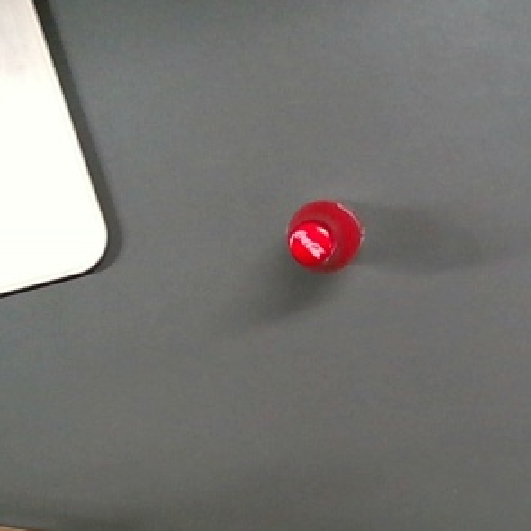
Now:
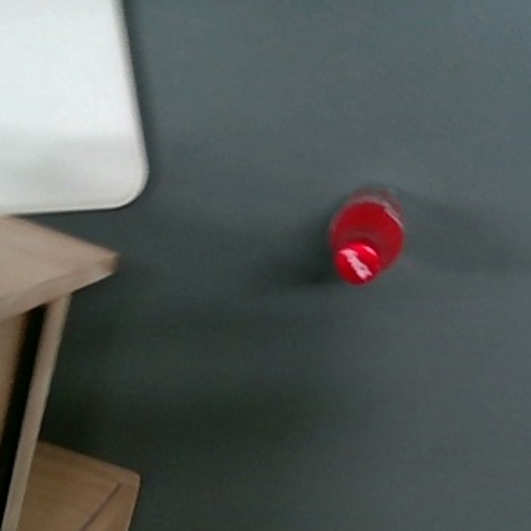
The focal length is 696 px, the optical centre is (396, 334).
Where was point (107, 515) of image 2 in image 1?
out of view
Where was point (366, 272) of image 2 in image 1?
[320, 251]
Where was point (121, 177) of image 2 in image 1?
[85, 243]
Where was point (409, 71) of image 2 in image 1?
[340, 87]
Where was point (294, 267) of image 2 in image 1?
[267, 299]
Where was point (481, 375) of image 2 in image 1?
[475, 372]
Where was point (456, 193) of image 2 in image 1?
[410, 194]
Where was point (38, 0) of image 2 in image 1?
out of view
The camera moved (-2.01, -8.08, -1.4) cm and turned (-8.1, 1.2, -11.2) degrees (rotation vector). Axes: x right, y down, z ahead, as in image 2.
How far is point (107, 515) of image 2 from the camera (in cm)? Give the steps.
Same point in image 1: out of view, so can't triangulate
Depth by eye ~ 63.9 cm
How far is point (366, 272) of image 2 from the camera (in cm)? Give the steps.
Same point in image 1: (320, 251)
Lens distortion: small
With the camera's turn undone = (320, 251) rotated by (8.1, -1.2, 11.2) degrees = (331, 134)
Parallax in y = 134 - 272 = -138 px
Pixels from centre = 134 - 334 = -200 px
Depth = (focal length * move down - pixels from centre * move ahead) / parallax = (696 * (-8.08) - (-200) * (-1.4)) / (-138) = (-5623.68 - 280) / (-138) = -5903.68 / (-138) = 42.8 cm
